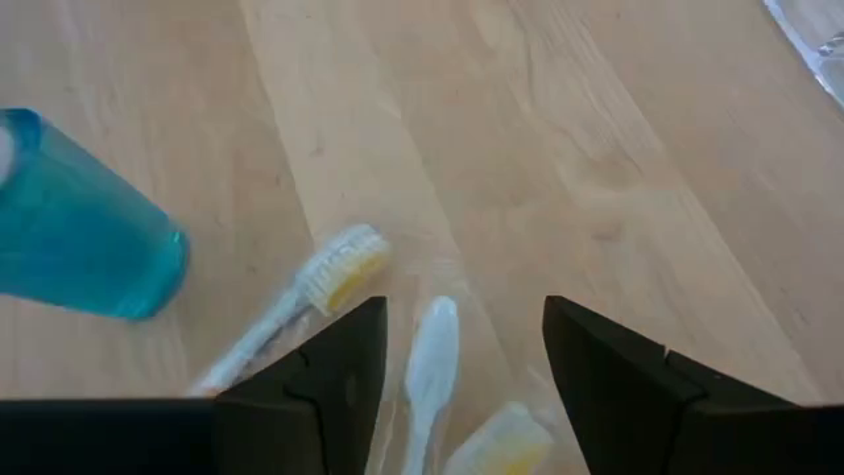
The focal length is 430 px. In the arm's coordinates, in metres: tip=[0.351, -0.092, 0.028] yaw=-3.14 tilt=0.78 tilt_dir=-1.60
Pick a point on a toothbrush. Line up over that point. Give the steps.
Toothbrush: at (431, 367)
Where the gripper would land: (453, 337)
Offset right in the picture ≈ -0.007 m
Offset up in the picture ≈ -0.009 m
Picture right, in the arm's axes = (cos(yaw), sin(yaw)) = (cos(-3.14), sin(-3.14)) = (-1.000, -0.002)
Picture up, in the arm's axes = (-sin(yaw), cos(yaw)) = (0.002, -1.000)
Move = offset right * picture right + offset up * picture up = -0.007 * (-1.000, -0.002) + (-0.009) * (0.002, -1.000) = (0.007, 0.009) m
Goal = tip + move = (0.351, -0.092) + (0.007, 0.009) = (0.358, -0.083) m
Distance to move = sqrt(0.007^2 + 0.009^2) = 0.011 m
Lined up to begin with (within 0.02 m)? 0.011 < 0.02, so yes
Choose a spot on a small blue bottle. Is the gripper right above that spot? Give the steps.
Small blue bottle: at (92, 244)
Where the gripper would land: (453, 337)
Offset right in the picture ≈ -0.096 m
Offset up in the picture ≈ 0.015 m
Picture right, in the arm's axes = (cos(yaw), sin(yaw)) = (cos(-3.14), sin(-3.14)) = (-1.000, -0.002)
Picture up, in the arm's axes = (-sin(yaw), cos(yaw)) = (0.002, -1.000)
Move = offset right * picture right + offset up * picture up = -0.096 * (-1.000, -0.002) + 0.015 * (0.002, -1.000) = (0.096, -0.015) m
Goal = tip + move = (0.351, -0.092) + (0.096, -0.015) = (0.447, -0.107) m
Distance to move = sqrt(0.096^2 + (-0.015)^2) = 0.097 m
Lined up (within 0.02 m)? 0.097 >= 0.02, so no
